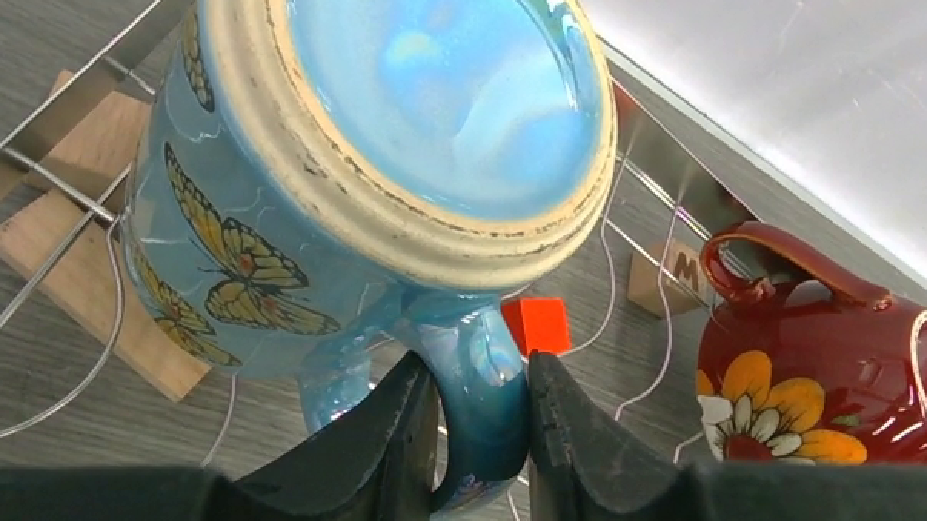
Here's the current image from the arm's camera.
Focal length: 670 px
1. Which would be the incorrect pick if the instruction was 'take the one on the left in this view', the red cup or the blue mug?
the red cup
2. From the camera's perspective, is 'to the right of the red cup' a wrong description of where the blue mug is?
yes
3. Which side of the photo, bottom or top, should a crop start from so that the blue mug disappears before the red cup?
top
4. If the image were displayed upside down on a monitor, which of the red cup or the blue mug would a viewer see further up the screen?
the red cup
